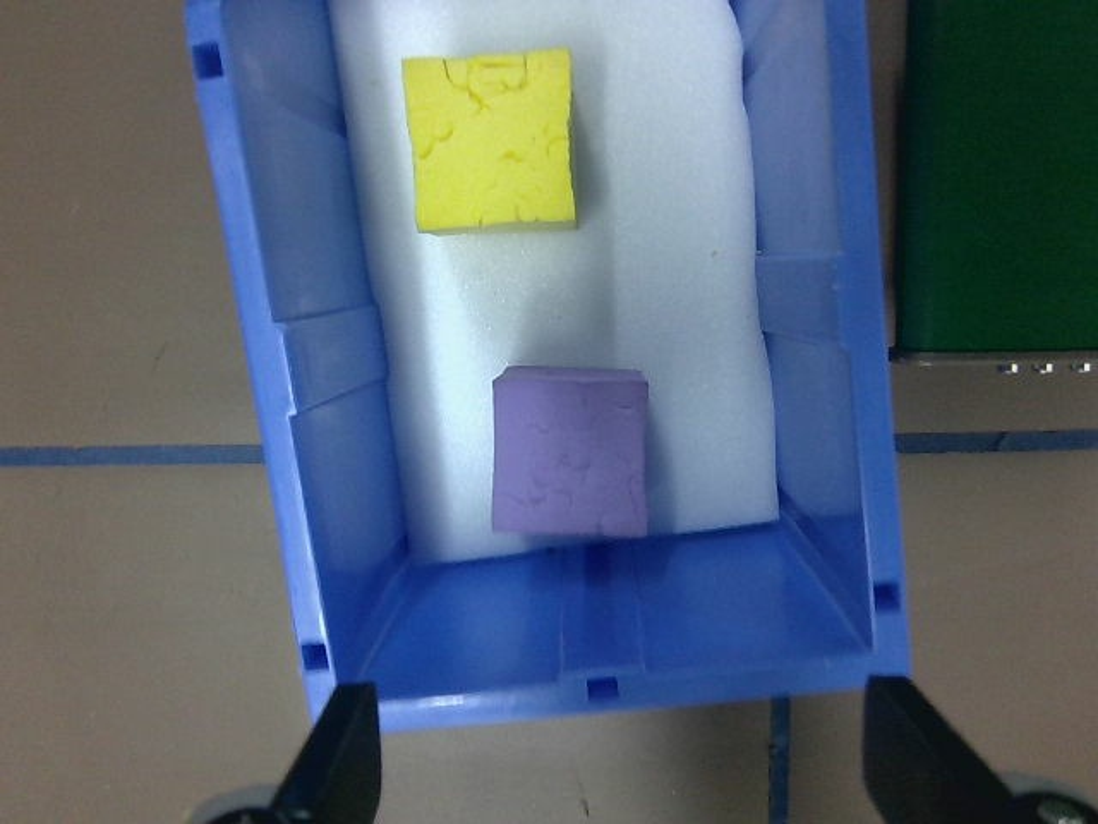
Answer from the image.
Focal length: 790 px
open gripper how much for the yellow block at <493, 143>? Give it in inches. 2.3 inches
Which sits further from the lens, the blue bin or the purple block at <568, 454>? the purple block
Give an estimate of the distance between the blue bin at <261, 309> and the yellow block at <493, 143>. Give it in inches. 4.0 inches
